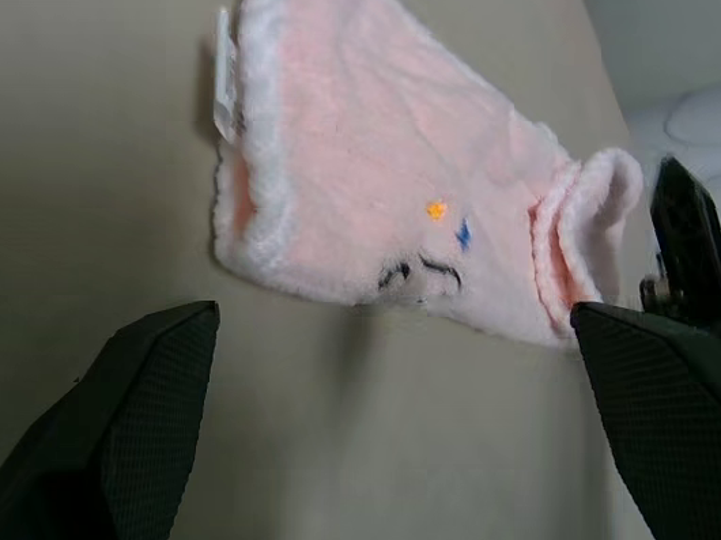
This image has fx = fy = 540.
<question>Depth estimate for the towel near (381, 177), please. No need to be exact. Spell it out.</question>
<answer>Sixteen centimetres.</answer>
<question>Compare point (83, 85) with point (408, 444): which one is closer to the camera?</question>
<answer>Point (83, 85).</answer>
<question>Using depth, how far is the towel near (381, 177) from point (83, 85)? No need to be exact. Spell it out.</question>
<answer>Eight centimetres.</answer>
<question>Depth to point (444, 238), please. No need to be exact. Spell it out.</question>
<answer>Eighteen centimetres.</answer>
